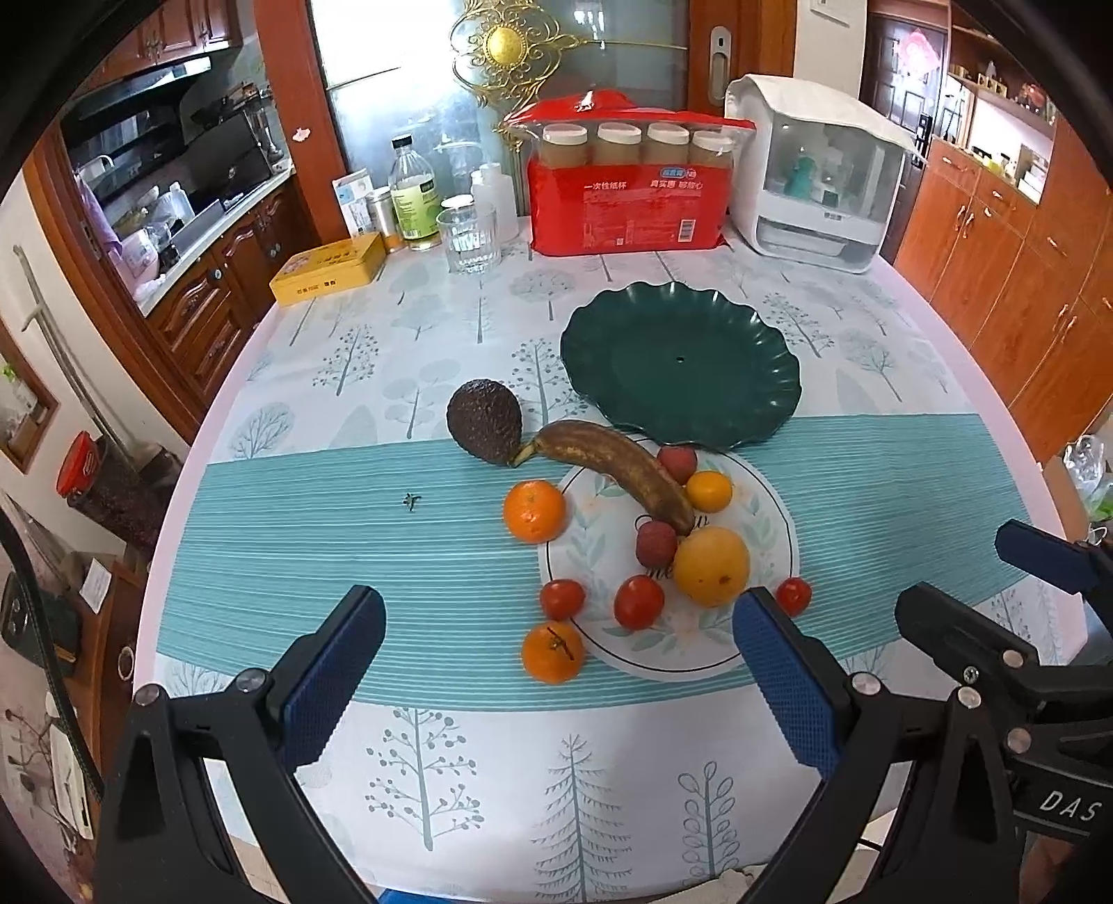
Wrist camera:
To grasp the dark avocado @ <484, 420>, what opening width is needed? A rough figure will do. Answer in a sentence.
The width of the dark avocado @ <484, 420> is 6 centimetres.

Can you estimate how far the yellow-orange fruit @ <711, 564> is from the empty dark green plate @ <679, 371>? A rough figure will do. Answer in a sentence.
The vector from the empty dark green plate @ <679, 371> to the yellow-orange fruit @ <711, 564> has a length of 22 centimetres.

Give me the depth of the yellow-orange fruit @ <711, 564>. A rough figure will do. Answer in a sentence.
The distance from the camera to the yellow-orange fruit @ <711, 564> is 25 centimetres.

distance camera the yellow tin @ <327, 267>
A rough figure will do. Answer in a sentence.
Along the camera's viewing axis, the yellow tin @ <327, 267> is 53 centimetres out.

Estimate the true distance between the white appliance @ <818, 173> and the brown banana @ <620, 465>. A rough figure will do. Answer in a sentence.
A string stretched from the white appliance @ <818, 173> to the brown banana @ <620, 465> would measure 56 centimetres.

